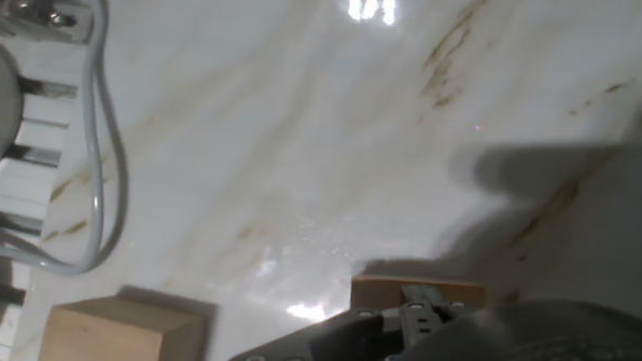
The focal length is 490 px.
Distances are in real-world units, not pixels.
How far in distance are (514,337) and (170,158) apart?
10.26 inches

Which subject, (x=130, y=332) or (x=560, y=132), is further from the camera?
(x=560, y=132)

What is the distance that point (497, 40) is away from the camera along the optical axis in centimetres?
28.8

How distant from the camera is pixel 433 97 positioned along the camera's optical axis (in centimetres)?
28.9

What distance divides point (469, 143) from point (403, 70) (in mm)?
59

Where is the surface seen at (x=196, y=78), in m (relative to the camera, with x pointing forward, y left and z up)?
(0.312, 0.079, 0.065)

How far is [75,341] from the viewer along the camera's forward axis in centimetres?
24.0

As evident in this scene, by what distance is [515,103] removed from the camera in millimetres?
281

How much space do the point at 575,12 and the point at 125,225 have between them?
0.981 ft

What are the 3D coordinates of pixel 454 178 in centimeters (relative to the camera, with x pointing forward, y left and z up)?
(28.1, -7.7, 0.1)

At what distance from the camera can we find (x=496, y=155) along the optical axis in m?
0.28

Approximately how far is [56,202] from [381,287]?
221 mm

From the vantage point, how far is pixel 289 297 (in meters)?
0.28

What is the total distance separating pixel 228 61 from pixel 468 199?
0.557 feet

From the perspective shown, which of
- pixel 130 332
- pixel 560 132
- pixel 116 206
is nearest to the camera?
pixel 130 332

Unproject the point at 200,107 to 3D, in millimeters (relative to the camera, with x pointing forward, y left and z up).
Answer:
(309, 75, 46)

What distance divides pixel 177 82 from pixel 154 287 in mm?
128

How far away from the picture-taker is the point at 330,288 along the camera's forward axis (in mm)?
282

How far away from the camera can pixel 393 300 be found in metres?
0.21

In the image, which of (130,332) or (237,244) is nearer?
(130,332)

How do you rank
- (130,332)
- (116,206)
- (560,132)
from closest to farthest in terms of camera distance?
(130,332), (560,132), (116,206)

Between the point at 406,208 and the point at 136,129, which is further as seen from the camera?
the point at 136,129

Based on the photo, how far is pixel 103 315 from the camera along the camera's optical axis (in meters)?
0.25
